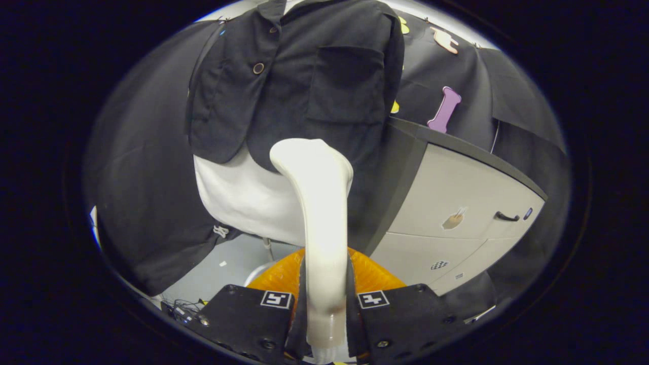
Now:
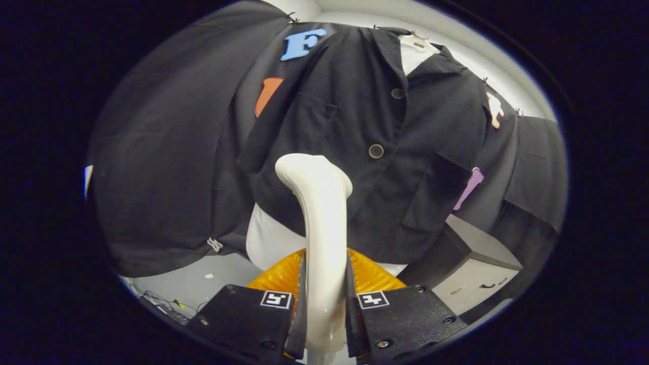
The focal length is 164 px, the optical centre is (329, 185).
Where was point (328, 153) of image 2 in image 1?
[223, 90]
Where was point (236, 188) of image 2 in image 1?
hidden
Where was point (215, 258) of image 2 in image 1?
[225, 245]
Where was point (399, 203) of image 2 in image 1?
[293, 103]
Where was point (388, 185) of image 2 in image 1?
[275, 91]
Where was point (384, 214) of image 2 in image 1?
[281, 119]
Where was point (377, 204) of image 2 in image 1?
[270, 111]
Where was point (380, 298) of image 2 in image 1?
on the gripper
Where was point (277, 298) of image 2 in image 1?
on the gripper
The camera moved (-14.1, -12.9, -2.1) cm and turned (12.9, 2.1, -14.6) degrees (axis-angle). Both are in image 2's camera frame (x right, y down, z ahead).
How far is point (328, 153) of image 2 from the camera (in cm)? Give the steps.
In image 1: (223, 90)
Lens distortion: too large to triangulate
Estimated depth ≈ 24.3 cm
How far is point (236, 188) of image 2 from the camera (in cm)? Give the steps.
In image 1: hidden, so can't triangulate
Estimated depth ≈ 90.3 cm
